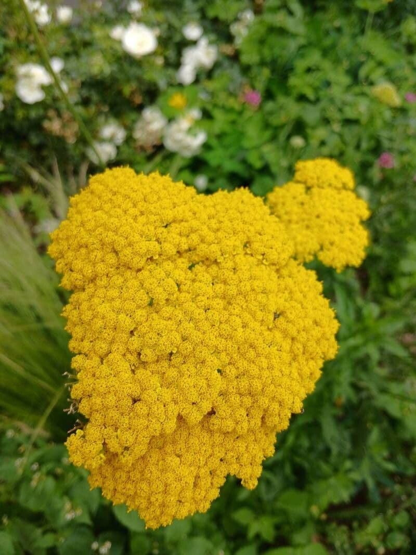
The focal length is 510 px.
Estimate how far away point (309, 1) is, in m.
0.826
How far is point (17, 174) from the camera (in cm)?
75.7
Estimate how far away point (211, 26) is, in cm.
80.3
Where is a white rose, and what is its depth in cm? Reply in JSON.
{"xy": [183, 138], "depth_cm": 71.0}
